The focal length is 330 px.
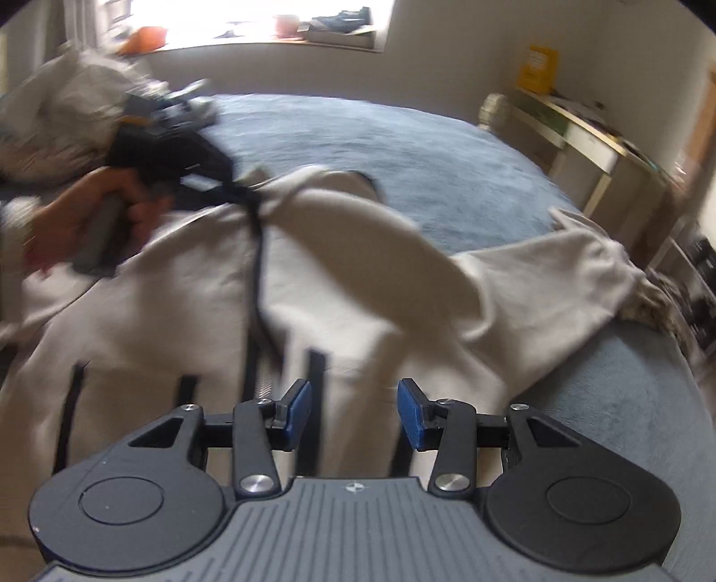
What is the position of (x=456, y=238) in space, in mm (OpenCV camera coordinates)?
(122, -84, 389)

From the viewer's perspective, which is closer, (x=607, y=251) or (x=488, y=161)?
(x=607, y=251)

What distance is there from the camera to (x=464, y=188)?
494 millimetres

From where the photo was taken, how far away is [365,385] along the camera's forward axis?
20.8 centimetres

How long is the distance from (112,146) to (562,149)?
4.902ft

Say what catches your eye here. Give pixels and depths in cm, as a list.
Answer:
- desk [595,139]: 89.5 cm
- beige zip jacket [188,323]: 24.6 cm

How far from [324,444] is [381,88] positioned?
5.332 feet

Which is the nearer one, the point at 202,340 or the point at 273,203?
the point at 202,340

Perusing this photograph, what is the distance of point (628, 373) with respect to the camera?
0.289 metres

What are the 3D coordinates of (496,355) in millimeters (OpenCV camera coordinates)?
(115, 39, 256)

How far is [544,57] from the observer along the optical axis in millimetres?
1017

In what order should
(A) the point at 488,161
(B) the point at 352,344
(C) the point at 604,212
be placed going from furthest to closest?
1. (C) the point at 604,212
2. (A) the point at 488,161
3. (B) the point at 352,344

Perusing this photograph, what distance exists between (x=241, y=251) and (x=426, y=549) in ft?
0.993

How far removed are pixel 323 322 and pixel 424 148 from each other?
0.493 meters

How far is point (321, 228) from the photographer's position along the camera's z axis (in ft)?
0.991

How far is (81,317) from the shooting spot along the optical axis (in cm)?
22.0

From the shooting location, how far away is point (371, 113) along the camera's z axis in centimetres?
71.3

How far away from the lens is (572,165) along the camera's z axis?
106.6cm
